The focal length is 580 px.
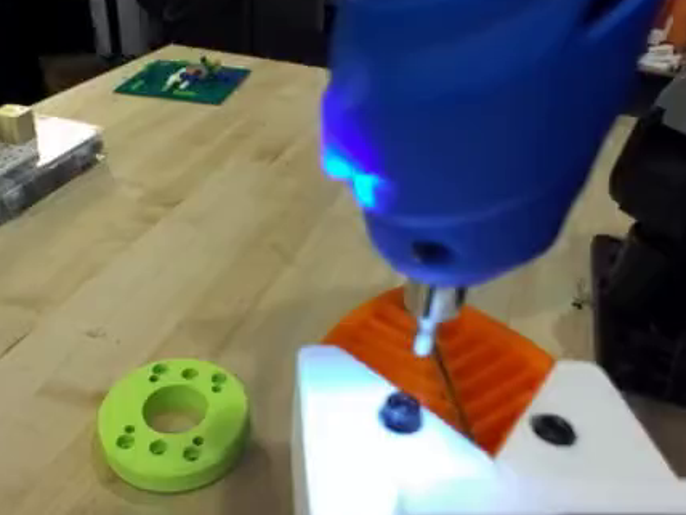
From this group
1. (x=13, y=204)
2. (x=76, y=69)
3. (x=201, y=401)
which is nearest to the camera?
(x=201, y=401)

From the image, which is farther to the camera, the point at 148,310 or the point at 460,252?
the point at 148,310

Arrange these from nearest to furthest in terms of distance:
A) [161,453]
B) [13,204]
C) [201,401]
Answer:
[161,453] < [201,401] < [13,204]

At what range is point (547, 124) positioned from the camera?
0.254 ft

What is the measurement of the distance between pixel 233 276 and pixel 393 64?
0.419m

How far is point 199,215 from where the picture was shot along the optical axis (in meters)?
0.558

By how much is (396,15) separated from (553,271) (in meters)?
0.499

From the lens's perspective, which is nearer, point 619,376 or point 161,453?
point 161,453

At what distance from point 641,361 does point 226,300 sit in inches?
11.79

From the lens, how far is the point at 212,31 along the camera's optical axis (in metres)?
1.825

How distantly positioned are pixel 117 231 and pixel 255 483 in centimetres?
29.7

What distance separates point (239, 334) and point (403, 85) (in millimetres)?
366

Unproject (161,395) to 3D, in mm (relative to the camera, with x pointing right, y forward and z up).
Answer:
(-112, 346, -85)

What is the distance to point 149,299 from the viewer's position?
0.445m

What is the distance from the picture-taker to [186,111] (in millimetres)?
785

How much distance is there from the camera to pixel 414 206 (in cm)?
8.8

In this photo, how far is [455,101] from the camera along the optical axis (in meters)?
0.075

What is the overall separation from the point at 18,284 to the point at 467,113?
0.461 metres

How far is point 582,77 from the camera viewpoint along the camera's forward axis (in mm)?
75

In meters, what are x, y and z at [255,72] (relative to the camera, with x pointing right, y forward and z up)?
(-0.143, 0.942, 0.298)

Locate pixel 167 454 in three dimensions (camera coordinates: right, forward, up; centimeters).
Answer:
(-9.6, 30.8, -10.8)

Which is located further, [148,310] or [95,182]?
[95,182]

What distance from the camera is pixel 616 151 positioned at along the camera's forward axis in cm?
78.3
